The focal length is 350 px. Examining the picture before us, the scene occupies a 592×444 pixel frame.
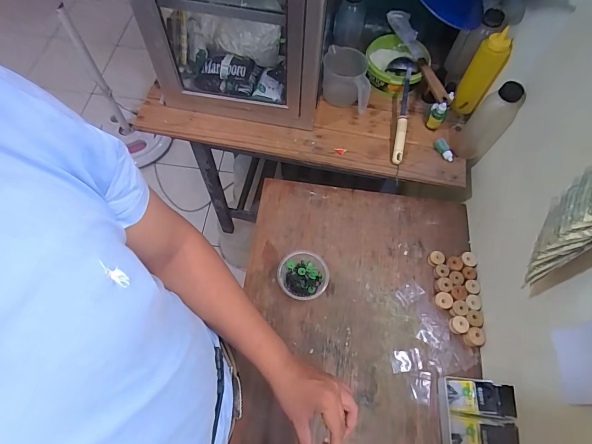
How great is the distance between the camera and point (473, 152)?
816mm

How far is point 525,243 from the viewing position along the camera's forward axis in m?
0.763

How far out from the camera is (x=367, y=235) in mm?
815

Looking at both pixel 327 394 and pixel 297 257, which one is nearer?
pixel 327 394

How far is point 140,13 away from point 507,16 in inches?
30.11

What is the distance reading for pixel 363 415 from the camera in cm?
65.4

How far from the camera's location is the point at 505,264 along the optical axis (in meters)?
0.782

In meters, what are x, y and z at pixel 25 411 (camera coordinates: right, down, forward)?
(-0.142, 0.100, 0.186)

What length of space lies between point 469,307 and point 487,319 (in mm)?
48

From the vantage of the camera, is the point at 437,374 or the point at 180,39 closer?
the point at 437,374

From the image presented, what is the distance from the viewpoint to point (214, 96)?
792 millimetres

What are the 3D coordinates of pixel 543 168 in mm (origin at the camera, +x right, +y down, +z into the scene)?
(502, -109, 719)

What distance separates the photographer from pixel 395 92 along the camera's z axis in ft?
2.883

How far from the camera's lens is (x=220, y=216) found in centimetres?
125.4

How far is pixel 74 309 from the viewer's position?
0.716 feet

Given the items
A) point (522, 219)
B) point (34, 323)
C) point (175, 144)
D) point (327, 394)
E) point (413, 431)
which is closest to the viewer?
point (34, 323)

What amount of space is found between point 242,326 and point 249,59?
1.982 feet

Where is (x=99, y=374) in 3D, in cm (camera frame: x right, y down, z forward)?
(-12.8, 9.9, 23.1)

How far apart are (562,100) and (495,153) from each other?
0.169 metres

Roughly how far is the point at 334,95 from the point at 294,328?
0.556 metres

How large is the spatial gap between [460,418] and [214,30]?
0.938 m

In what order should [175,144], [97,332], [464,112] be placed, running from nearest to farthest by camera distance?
[97,332] < [464,112] < [175,144]

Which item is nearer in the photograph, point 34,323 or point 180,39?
point 34,323
